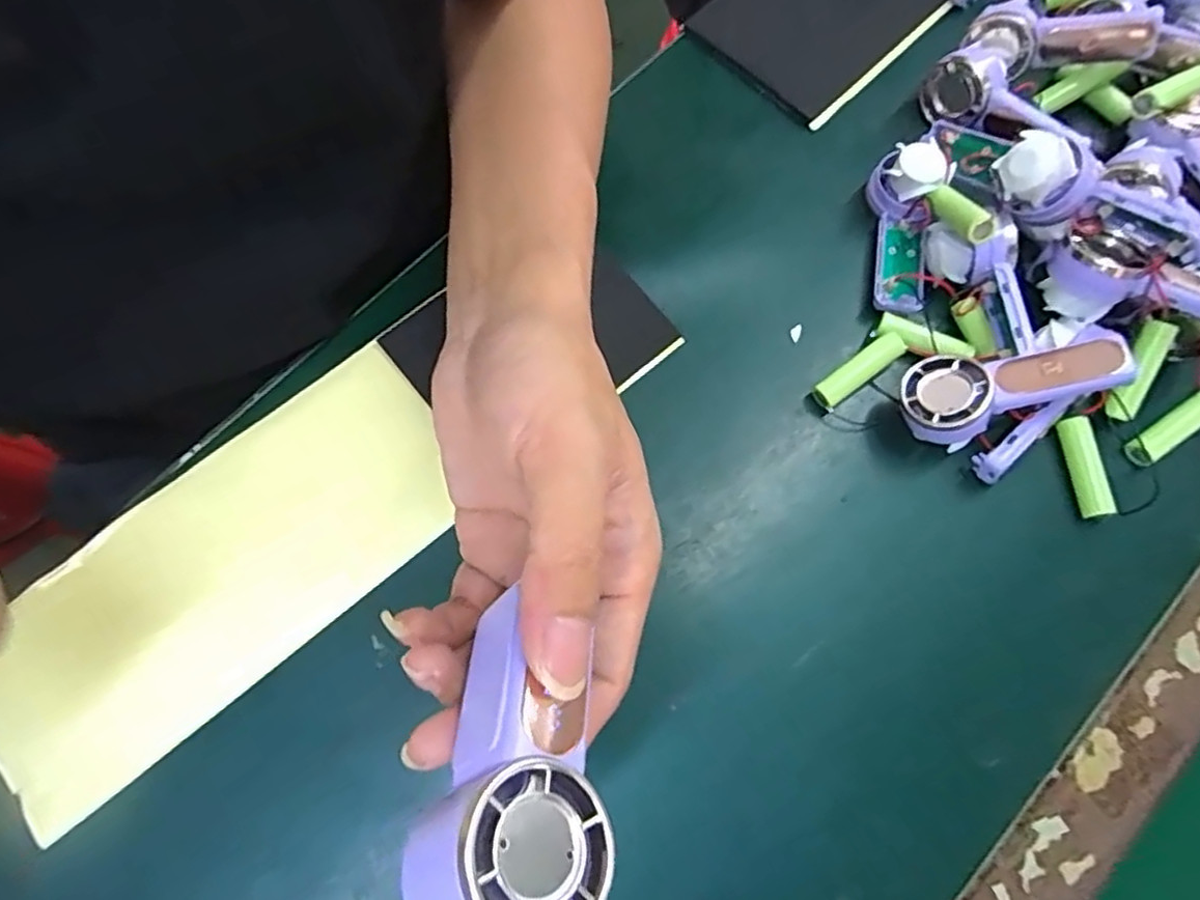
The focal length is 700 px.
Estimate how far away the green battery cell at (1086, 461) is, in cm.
34.9
